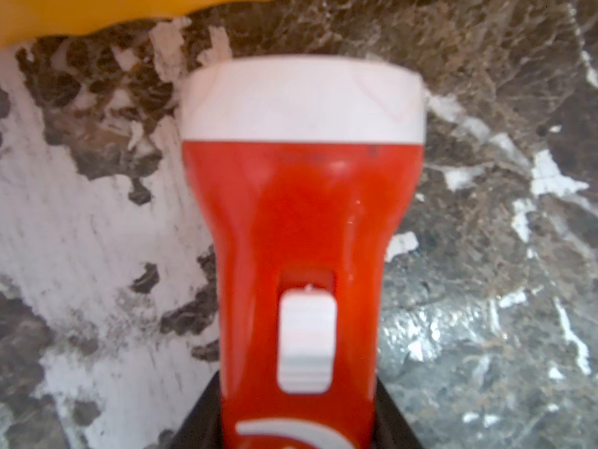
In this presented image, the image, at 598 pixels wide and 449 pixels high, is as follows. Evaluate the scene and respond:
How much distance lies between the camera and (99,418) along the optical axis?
10.1 centimetres

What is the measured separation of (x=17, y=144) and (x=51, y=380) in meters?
0.06

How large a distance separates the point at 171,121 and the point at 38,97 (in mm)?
37

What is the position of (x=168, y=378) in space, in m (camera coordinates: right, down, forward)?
(-0.038, 0.042, 0.100)

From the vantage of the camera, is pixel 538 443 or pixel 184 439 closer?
pixel 184 439

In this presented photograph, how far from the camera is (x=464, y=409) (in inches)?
4.10

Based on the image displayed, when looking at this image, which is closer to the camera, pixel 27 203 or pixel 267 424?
pixel 267 424

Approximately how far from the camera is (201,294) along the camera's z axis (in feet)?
0.32

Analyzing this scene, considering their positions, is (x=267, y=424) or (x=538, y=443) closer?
(x=267, y=424)

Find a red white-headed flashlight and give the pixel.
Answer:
(300, 213)

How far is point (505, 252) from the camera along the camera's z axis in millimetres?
98

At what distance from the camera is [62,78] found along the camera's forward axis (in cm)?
8.7

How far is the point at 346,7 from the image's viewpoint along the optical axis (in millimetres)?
87

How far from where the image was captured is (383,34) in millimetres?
88

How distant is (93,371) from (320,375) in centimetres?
7.4

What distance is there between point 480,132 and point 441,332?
0.06 meters

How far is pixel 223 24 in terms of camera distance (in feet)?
0.28

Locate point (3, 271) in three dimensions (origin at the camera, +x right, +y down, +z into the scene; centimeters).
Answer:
(-8.4, 1.2, 9.4)
